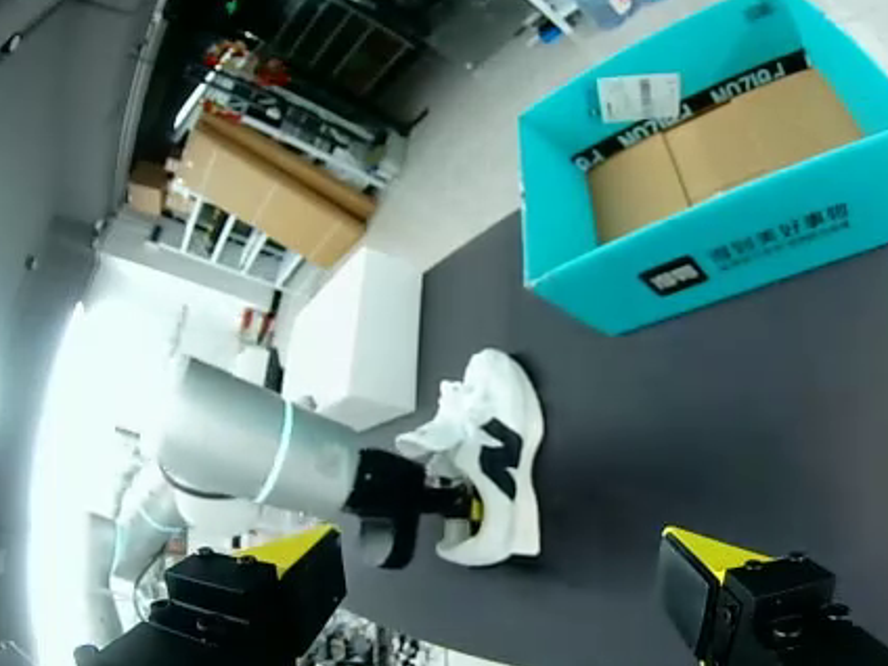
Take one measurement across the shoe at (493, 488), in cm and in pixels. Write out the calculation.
Physical span ≈ 23.5 cm
Endpoints: (452, 382), (519, 554)
Span in the image = √((519 - 452)² + (554 - 382)²) = 185 px
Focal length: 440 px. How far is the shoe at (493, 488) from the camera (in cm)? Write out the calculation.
Distance = focal length · physical span / span in the image = 440 · 23.5 / 185 = 55.9 cm
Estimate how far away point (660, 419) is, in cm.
45.7
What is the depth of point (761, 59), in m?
0.381
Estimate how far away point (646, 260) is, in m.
0.377
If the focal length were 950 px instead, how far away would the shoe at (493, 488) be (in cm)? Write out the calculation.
Distance = focal length · physical span / span in the image = 950 · 23.5 / 185 = 120.7 cm
